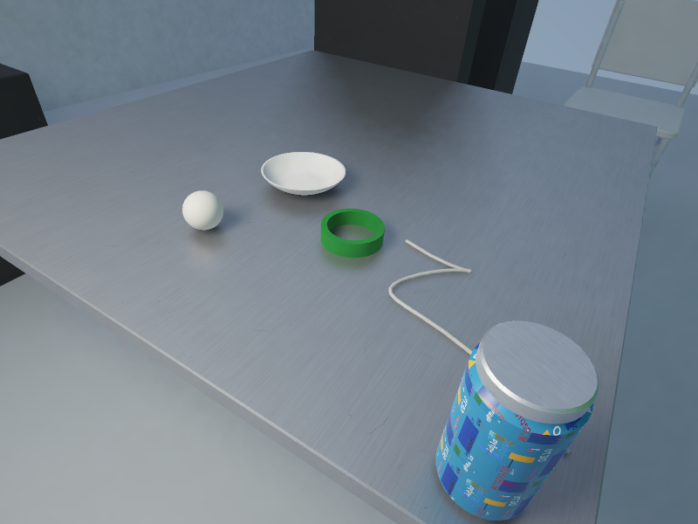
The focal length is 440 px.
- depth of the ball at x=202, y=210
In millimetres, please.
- 607 millimetres
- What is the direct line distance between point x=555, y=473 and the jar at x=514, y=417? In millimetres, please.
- 164 millimetres
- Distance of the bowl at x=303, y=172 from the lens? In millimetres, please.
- 799 millimetres
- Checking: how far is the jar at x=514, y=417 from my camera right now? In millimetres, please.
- 273 millimetres
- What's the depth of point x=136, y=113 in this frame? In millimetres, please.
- 986 millimetres
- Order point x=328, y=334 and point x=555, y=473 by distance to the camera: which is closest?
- point x=555, y=473
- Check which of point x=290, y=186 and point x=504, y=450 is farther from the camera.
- point x=290, y=186
